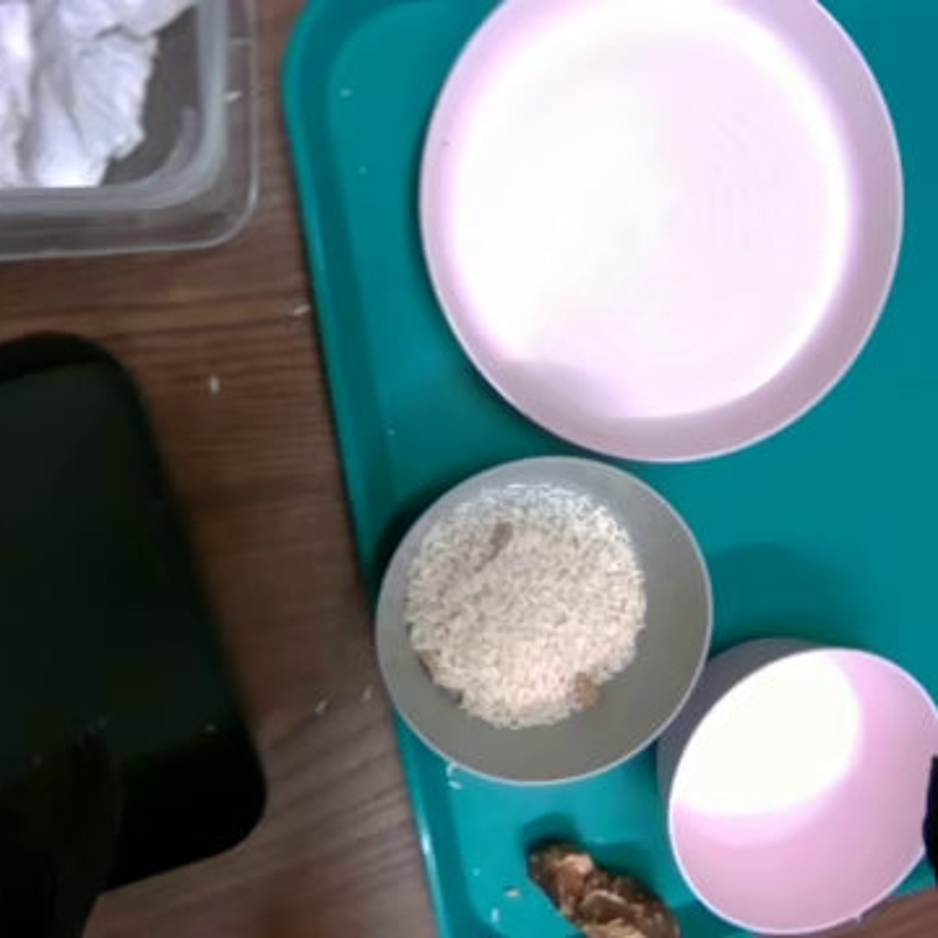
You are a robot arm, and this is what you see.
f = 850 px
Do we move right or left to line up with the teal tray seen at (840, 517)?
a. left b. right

b. right

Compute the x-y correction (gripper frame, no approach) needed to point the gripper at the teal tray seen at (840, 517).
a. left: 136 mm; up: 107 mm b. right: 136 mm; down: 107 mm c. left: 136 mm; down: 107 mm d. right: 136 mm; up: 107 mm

b. right: 136 mm; down: 107 mm

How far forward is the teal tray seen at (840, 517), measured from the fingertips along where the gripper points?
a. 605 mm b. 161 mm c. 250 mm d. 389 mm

c. 250 mm

